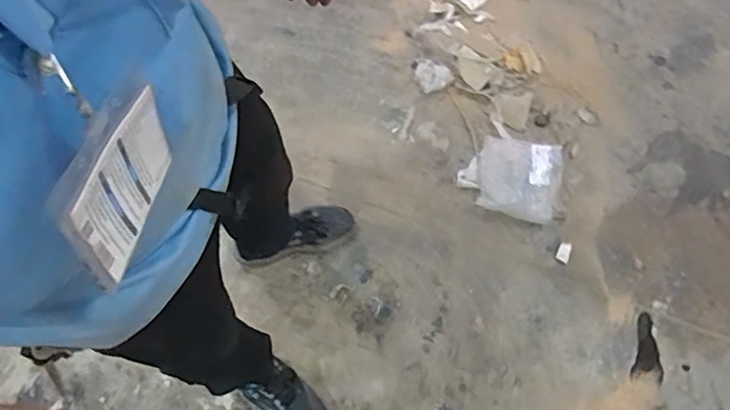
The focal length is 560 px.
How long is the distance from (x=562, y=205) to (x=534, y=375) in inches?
15.66

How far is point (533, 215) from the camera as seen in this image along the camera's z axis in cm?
126.3

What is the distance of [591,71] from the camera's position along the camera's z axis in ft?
4.738

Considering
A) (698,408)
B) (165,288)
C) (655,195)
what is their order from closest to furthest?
(165,288)
(698,408)
(655,195)

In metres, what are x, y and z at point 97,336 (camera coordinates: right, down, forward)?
(-0.234, 0.115, 0.505)

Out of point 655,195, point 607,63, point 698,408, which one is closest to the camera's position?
point 698,408

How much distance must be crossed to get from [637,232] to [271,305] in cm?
86.1

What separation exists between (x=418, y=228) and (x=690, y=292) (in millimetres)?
623

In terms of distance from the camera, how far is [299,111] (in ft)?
4.751

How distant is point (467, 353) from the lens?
3.907 feet

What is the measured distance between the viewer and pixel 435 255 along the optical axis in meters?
1.282

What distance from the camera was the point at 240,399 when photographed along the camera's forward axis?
119.3 centimetres

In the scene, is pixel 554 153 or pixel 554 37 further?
pixel 554 37

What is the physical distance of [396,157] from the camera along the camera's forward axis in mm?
1381

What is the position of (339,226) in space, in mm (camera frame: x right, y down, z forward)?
(-55, 47, 1267)

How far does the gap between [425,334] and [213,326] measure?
0.602 metres

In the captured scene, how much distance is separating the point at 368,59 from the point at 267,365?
0.848 m

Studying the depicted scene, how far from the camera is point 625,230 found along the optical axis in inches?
50.37

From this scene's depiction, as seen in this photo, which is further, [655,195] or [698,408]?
[655,195]

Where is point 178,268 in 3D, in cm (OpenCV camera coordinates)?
(-17.1, 5.8, 52.5)

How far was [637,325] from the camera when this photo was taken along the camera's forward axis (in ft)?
3.929

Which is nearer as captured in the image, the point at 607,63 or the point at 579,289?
the point at 579,289

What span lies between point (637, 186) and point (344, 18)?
2.987ft
